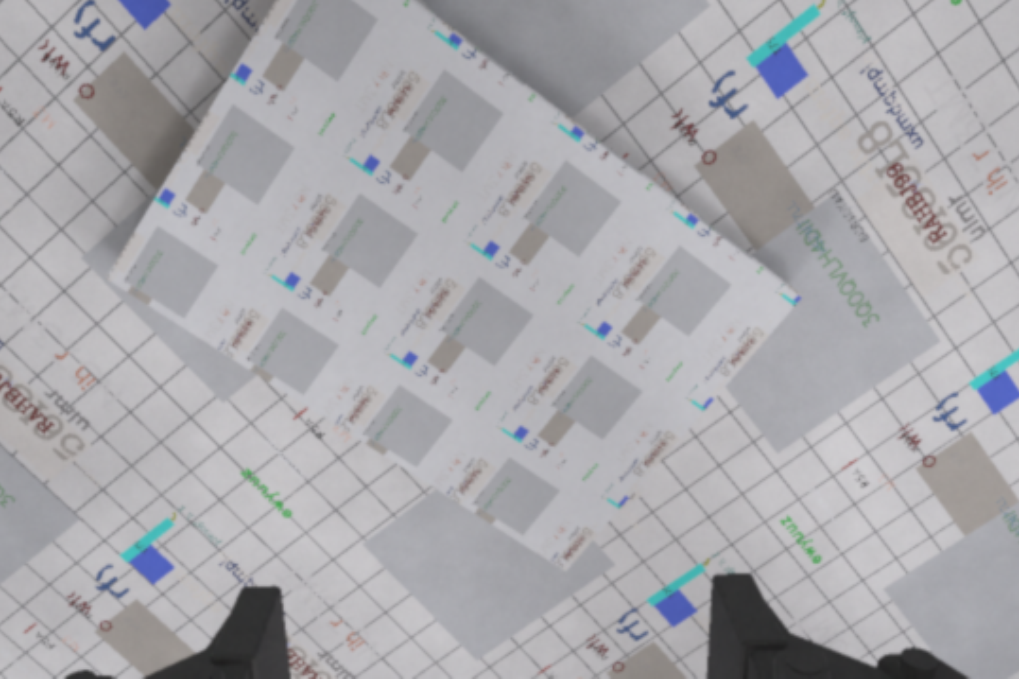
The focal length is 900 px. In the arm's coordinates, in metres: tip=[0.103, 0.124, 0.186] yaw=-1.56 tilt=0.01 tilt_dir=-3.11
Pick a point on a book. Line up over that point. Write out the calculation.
Book: pixel (449, 267)
Spot straight below the gripper: (488, 282)
Gap right in the picture ~ -0.016 m
Gap up in the picture ~ 0.006 m
Picture right, in the arm's axes = (cos(yaw), sin(yaw)) = (cos(-1.56), sin(-1.56)) = (0.011, -1.000)
Picture up, in the arm's axes = (-sin(yaw), cos(yaw)) = (1.000, 0.011)
Move = gap right * picture right + gap up * picture up = -0.016 * (0.011, -1.000) + 0.006 * (1.000, 0.011) = (0.006, 0.016) m
Target = tip + move = (0.103, 0.124) + (0.006, 0.016) = (0.109, 0.140) m
Length of the move = sqrt(0.006**2 + 0.016**2) = 0.017 m
Lined up to begin with (within 0.02 m)? 0.017 < 0.02, so yes
